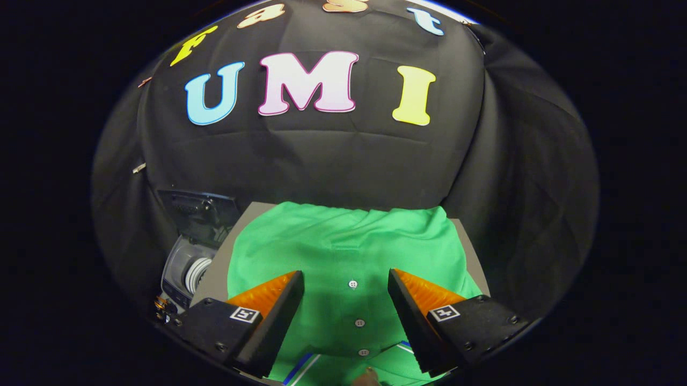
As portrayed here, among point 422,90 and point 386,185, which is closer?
point 422,90

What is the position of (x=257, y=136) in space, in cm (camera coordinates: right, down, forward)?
(-35.8, -29.0, 58.8)

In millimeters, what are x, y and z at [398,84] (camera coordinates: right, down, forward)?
(184, -484, 485)

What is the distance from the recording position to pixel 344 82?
0.48 metres

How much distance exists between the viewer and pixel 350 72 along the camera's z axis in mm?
457

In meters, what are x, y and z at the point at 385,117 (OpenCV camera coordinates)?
(0.140, -0.351, 0.573)

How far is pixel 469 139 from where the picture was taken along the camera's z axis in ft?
1.96

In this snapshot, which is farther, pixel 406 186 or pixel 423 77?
pixel 406 186

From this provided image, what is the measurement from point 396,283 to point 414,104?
0.68 m

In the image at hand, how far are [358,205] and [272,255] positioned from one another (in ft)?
2.18

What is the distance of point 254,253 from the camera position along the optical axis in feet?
0.57

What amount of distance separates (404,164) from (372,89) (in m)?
0.37

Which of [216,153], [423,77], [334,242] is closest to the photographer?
[334,242]

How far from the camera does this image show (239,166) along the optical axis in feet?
2.17

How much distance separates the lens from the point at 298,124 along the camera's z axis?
57.8 centimetres

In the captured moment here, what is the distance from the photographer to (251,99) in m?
0.49

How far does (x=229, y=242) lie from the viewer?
0.21 m

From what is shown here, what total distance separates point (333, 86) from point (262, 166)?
0.46 m

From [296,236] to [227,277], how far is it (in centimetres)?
11.4

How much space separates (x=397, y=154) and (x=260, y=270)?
0.66 metres

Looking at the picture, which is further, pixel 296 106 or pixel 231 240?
pixel 296 106

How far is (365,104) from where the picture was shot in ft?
1.78

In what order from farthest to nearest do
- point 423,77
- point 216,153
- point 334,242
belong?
point 216,153, point 423,77, point 334,242
